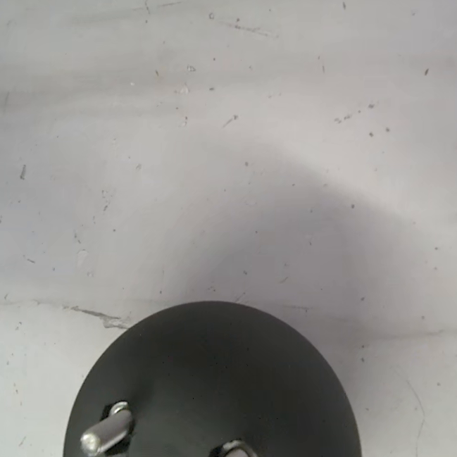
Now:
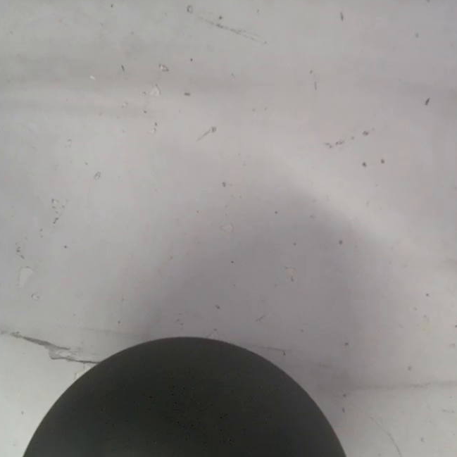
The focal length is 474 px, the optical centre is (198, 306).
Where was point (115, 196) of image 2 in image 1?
[154, 183]
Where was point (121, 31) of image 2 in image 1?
[154, 42]
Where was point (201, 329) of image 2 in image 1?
[231, 293]
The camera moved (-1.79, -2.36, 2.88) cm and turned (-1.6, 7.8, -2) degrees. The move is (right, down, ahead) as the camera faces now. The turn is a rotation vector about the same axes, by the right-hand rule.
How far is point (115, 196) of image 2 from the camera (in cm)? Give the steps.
Same point in image 1: (154, 183)
Lens distortion: small, but non-square pixels can throw off triangulation
Estimated depth ≈ 23.0 cm
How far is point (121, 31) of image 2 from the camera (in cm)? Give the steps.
Same point in image 1: (154, 42)
Lens distortion: small, but non-square pixels can throw off triangulation
Estimated depth ≈ 22.4 cm
